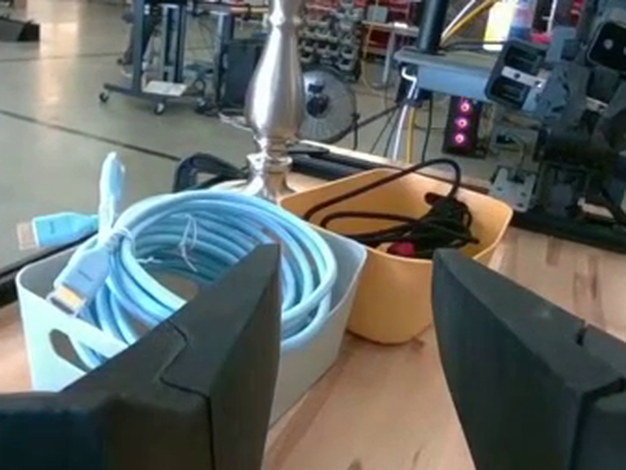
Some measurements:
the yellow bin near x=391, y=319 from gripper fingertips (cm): 34.5
